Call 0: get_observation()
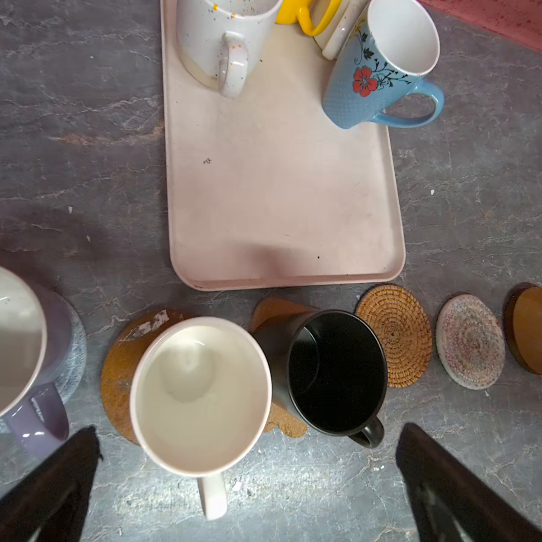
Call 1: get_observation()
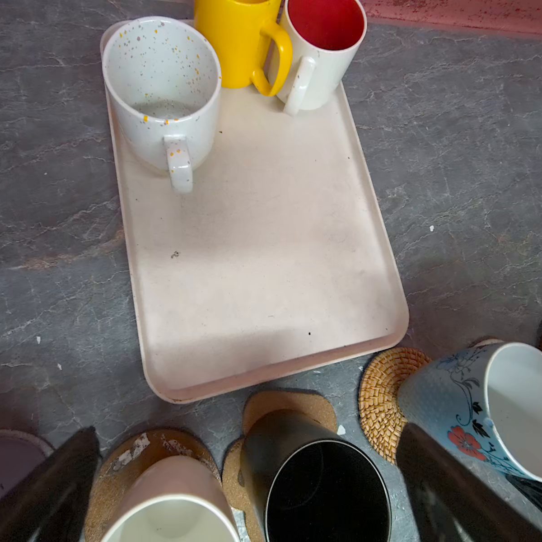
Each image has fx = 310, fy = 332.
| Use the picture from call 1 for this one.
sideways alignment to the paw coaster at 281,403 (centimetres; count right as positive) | 3.4 |
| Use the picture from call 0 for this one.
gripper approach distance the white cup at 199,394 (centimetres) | 13.0 |
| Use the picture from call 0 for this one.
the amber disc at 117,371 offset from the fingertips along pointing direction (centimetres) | 13.4 |
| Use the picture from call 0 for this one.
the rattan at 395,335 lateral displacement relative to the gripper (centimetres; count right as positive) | 17.1 |
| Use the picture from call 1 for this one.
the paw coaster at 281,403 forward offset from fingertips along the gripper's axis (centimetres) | 14.2 |
